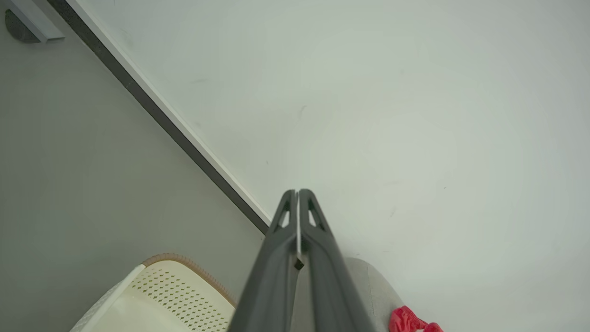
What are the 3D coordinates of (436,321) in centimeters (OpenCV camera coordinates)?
(63.6, 69.9, 97.9)

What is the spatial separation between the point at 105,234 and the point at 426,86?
29.73 inches

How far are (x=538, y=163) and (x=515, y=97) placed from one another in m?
0.213

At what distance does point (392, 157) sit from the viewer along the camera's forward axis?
2.087ft

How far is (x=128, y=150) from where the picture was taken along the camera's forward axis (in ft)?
1.815

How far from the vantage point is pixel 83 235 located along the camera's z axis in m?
0.401

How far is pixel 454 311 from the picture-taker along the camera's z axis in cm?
92.9

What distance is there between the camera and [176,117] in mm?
645

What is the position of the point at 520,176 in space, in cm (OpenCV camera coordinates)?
(61.4, 2.7, 61.1)

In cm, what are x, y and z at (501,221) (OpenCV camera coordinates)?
(63.6, 17.0, 69.0)

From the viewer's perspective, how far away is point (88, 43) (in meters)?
0.565

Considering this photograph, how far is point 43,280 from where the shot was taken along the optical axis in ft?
1.075

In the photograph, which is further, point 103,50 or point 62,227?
point 103,50

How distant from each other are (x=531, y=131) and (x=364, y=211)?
1.528 feet

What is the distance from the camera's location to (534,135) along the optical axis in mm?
556

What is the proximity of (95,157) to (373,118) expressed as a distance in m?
0.646

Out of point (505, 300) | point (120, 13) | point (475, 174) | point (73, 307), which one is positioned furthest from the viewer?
point (505, 300)

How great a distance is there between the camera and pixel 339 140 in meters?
0.629

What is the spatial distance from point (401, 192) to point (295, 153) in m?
0.334

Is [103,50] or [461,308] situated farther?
[461,308]

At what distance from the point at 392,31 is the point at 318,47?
157 millimetres

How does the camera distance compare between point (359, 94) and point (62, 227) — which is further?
point (359, 94)

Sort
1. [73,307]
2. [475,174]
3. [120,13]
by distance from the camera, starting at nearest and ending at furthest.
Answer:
[73,307] → [120,13] → [475,174]
